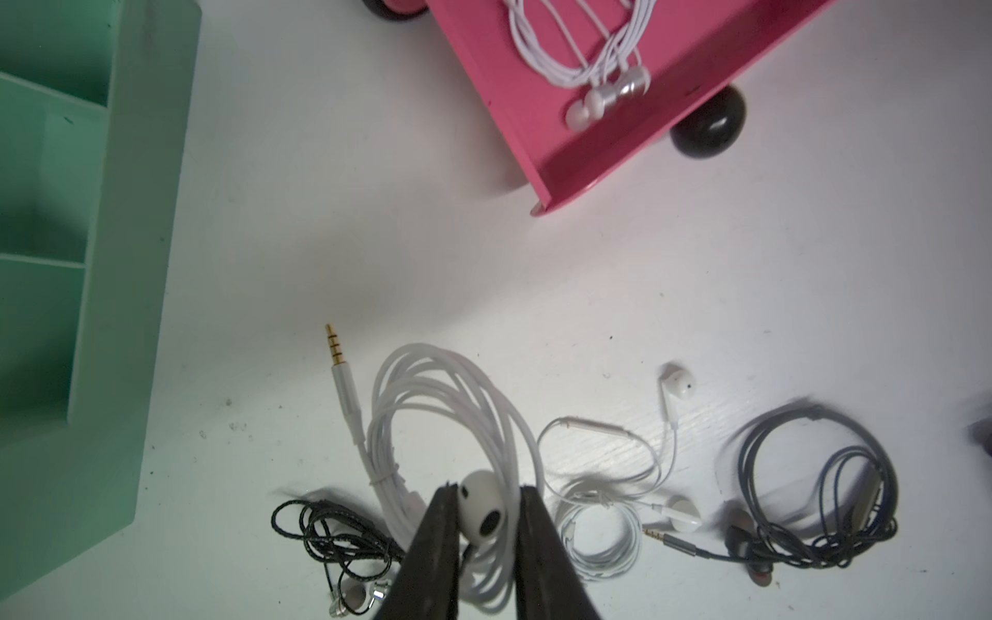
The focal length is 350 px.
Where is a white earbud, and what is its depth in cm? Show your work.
Pixel: (483, 515)
Opposite edges: (459, 509), (505, 507)
Apparent size = √((505 - 459)² + (509 - 507)²) = 46 px
Actual size ≈ 1.1 cm
Depth = focal length × actual size / apparent size = 350 × 1.1 / 46 = 8.4 cm
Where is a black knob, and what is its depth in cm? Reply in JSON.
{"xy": [704, 134], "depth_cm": 15.8}
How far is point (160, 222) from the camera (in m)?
0.219
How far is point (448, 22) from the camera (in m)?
0.129
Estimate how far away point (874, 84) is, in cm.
19.4
